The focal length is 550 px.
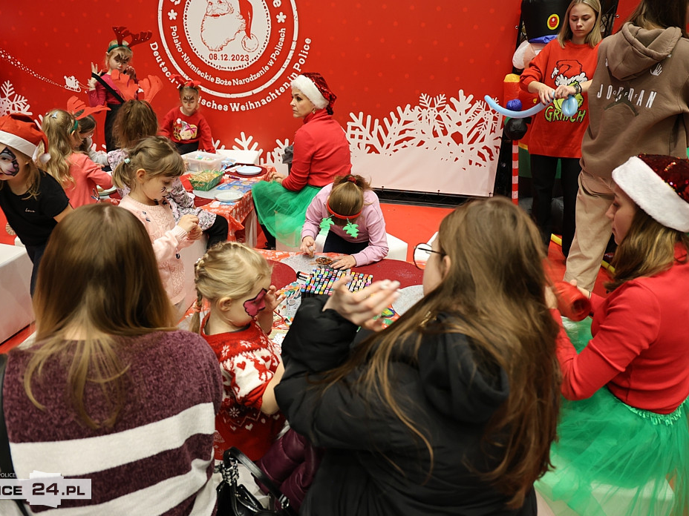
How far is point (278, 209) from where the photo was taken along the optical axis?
3989 millimetres

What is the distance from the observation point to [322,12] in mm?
4934

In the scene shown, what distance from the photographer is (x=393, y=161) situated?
5.37m

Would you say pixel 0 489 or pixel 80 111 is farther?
pixel 80 111

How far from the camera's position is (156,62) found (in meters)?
5.30

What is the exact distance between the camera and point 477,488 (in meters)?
1.11

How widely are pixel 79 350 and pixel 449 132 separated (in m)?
4.61

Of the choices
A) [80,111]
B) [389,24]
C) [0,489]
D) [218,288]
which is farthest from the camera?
[389,24]

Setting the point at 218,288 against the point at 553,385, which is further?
the point at 218,288

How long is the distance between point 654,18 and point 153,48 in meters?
4.29

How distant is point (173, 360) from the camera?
111cm

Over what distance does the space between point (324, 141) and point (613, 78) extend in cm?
182

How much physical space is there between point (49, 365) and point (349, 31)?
459 centimetres

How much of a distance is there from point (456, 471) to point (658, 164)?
1255mm

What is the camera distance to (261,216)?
4.02 m

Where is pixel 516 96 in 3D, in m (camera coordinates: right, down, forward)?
(1.48, -1.39, 4.75)

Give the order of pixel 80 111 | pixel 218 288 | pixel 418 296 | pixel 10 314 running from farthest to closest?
pixel 80 111 > pixel 10 314 > pixel 418 296 > pixel 218 288

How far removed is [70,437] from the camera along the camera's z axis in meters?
1.01

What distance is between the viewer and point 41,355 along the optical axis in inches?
39.4

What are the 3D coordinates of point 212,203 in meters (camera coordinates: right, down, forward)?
(-0.89, -0.37, 3.68)

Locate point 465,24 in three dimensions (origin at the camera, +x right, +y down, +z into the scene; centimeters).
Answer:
(105, -203, 479)

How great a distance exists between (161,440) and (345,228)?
1898 millimetres

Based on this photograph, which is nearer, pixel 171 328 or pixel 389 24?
pixel 171 328
